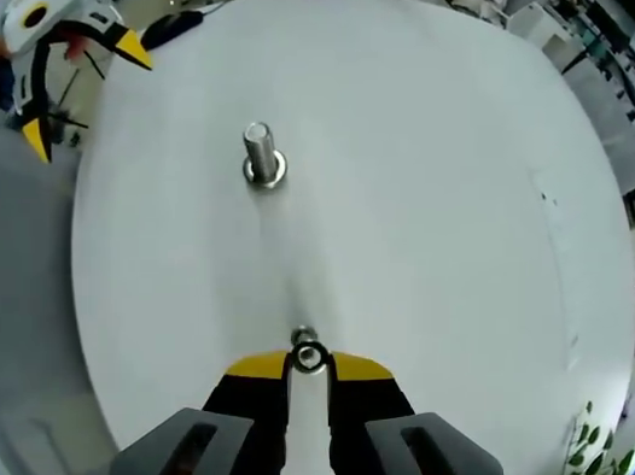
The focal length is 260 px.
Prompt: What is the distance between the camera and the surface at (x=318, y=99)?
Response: 24.4 centimeters.

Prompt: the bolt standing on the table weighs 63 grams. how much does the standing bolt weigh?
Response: the standing bolt weighs 63 grams.

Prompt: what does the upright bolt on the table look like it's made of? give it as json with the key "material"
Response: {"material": "metal"}

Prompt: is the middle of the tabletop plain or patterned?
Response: it's plain and smooth, with no pattern.

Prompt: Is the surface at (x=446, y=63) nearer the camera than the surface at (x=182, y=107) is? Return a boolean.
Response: False

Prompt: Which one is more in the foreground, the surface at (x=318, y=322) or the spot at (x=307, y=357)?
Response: The spot at (x=307, y=357).

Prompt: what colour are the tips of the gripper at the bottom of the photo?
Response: the gripper tips are yellow.

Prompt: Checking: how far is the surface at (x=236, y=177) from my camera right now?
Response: 21.5 centimeters.

